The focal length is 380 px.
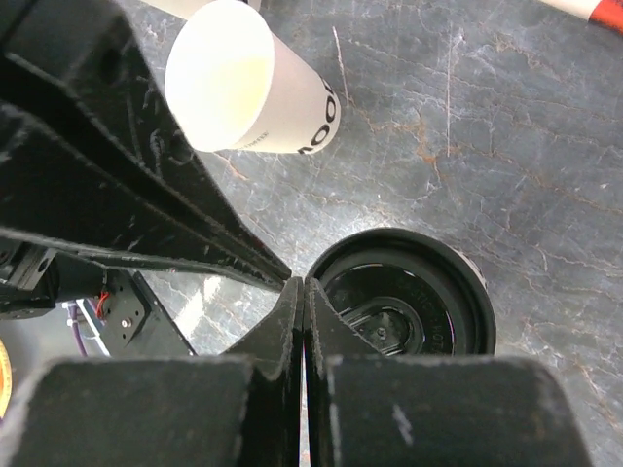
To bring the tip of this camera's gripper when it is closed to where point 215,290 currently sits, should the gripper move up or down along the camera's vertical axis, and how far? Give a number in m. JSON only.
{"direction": "down", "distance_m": 0.036}

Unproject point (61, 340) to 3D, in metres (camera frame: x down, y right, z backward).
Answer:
(0.154, -0.360, -0.548)

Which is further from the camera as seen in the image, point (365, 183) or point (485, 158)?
point (365, 183)

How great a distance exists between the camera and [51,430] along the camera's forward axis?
1.19 inches

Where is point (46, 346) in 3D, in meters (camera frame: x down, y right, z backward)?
(0.171, -0.400, -0.571)

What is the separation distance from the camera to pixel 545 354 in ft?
0.78

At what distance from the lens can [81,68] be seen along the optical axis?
0.07m

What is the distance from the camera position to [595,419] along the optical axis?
8.84 inches

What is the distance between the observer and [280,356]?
0.08m

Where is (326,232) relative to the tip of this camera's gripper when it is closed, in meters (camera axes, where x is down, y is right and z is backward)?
(-0.023, 0.016, -0.168)

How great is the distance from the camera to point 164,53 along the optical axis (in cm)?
41.8

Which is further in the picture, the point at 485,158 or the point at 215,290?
the point at 215,290

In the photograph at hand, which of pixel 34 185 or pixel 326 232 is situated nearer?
pixel 34 185

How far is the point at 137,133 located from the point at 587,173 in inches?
9.66

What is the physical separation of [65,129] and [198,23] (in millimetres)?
194

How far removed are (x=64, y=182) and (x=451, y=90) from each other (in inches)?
9.94

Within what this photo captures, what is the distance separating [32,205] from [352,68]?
0.898 feet

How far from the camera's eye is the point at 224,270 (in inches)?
5.32

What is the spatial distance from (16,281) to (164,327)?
311 millimetres

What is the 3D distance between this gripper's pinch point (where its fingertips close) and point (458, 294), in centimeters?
6.2

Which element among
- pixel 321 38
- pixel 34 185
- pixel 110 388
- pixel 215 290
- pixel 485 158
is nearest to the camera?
pixel 110 388

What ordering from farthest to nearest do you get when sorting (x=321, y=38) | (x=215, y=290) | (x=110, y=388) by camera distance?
1. (x=215, y=290)
2. (x=321, y=38)
3. (x=110, y=388)

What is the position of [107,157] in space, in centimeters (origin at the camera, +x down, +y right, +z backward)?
(-1.9, -4.9, -9.1)

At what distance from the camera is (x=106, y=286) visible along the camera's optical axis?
46.3 cm

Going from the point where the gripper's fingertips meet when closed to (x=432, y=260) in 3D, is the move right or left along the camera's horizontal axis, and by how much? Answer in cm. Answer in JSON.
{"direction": "right", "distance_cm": 5.3}

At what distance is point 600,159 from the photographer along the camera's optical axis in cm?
22.1
